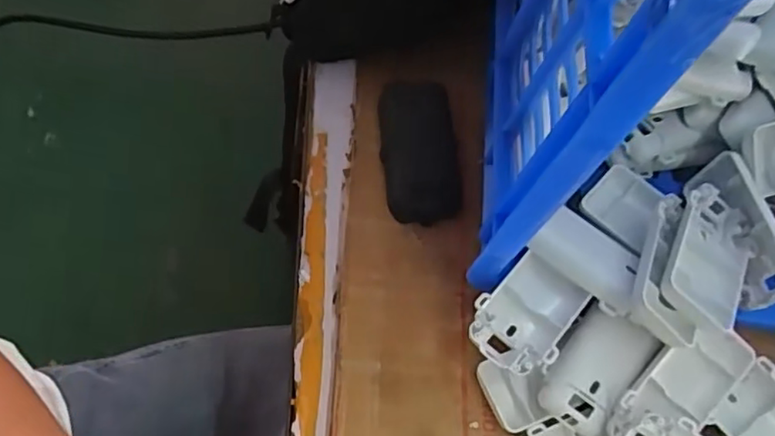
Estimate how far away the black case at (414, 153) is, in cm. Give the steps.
Edge pixels: (408, 80), (425, 226)
Physical size ≈ 10.8 cm
Size in the image = √((425 - 408)² + (226 - 80)²) = 147 px
Focal length ≈ 600 px
Distance = focal length · physical size / size in the image = 600 · 10.8 / 147 = 44.1 cm
